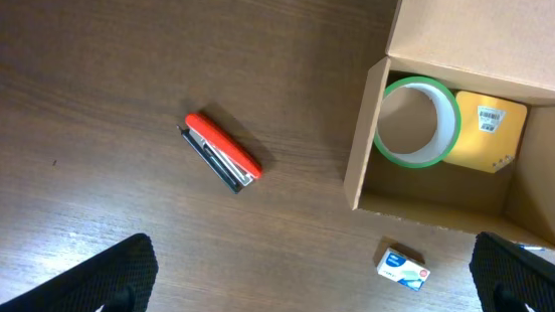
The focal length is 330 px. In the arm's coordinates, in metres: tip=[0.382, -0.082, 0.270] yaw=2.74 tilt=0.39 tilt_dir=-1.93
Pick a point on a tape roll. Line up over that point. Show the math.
Tape roll: pixel (430, 154)
Spot straight below the gripper: (321, 148)
Error right in the picture ≈ 0.111 m
Error up in the picture ≈ -0.001 m
Picture right, in the arm's axes = (cos(yaw), sin(yaw)) = (cos(2.74), sin(2.74)) = (-0.920, 0.391)
Picture up, in the arm's axes = (-sin(yaw), cos(yaw)) = (-0.391, -0.920)
Move = error right * picture right + error up * picture up = 0.111 * (-0.920, 0.391) + (-0.001) * (-0.391, -0.920) = (-0.102, 0.044) m
New position = tip + move = (0.382, -0.082) + (-0.102, 0.044) = (0.280, -0.038) m
Distance to move = sqrt((-0.102)^2 + 0.044^2) = 0.111 m
Already lined up (within 0.02 m)? 0.111 >= 0.02, so no
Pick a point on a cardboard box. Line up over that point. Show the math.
Cardboard box: pixel (515, 28)
Spot straight below the gripper: (321, 148)
Error right in the picture ≈ 0.151 m
Error up in the picture ≈ 0.108 m
Picture right, in the arm's axes = (cos(yaw), sin(yaw)) = (cos(2.74), sin(2.74)) = (-0.920, 0.391)
Picture up, in the arm's axes = (-sin(yaw), cos(yaw)) = (-0.391, -0.920)
Move = error right * picture right + error up * picture up = 0.151 * (-0.920, 0.391) + 0.108 * (-0.391, -0.920) = (-0.181, -0.040) m
New position = tip + move = (0.382, -0.082) + (-0.181, -0.040) = (0.201, -0.122) m
Distance to move = sqrt((-0.181)^2 + (-0.040)^2) = 0.185 m
Already lined up (within 0.02 m)? 0.185 >= 0.02, so no
